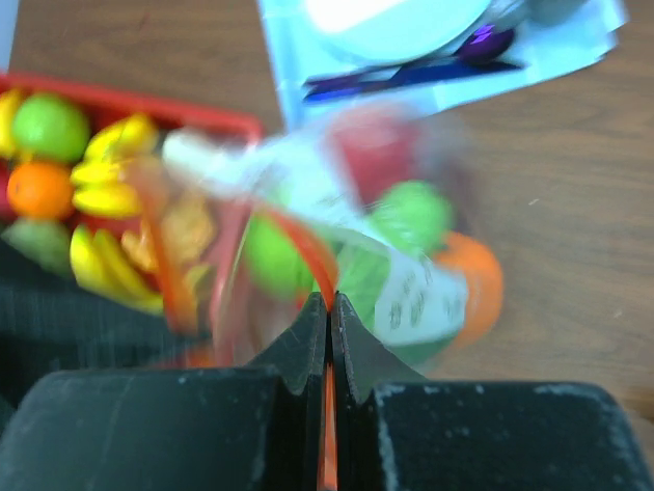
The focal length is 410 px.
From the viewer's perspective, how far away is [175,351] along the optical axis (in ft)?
0.598

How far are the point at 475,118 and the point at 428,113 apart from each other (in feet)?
0.149

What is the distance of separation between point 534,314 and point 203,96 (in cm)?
42.9

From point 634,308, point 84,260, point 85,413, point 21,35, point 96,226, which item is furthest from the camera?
point 21,35

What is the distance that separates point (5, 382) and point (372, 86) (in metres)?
0.377

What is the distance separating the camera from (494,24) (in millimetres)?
337

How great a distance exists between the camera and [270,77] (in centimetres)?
45.7

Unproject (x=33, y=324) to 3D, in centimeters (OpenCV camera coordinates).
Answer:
(-10.7, 2.9, 14.9)

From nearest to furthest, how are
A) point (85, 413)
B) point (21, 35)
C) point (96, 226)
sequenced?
point (85, 413) → point (96, 226) → point (21, 35)

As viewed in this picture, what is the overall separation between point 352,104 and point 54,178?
14.66 inches

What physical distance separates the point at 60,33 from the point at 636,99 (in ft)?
2.257

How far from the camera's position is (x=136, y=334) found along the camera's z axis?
0.561 feet

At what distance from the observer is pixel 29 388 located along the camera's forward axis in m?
0.161

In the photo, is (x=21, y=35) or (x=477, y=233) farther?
(x=21, y=35)

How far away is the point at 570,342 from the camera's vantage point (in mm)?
359

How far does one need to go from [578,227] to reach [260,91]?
13.92 inches

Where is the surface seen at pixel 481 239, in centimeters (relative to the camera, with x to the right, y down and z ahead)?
(14.6, -0.6, 38.4)

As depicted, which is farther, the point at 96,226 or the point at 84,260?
the point at 96,226

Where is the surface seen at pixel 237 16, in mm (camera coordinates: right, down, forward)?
(-103, -264, 471)

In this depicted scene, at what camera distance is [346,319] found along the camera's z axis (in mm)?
114

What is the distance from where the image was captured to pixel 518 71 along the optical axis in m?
0.371

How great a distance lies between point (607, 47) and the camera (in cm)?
34.6

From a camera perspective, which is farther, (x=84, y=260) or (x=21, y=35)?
(x=21, y=35)
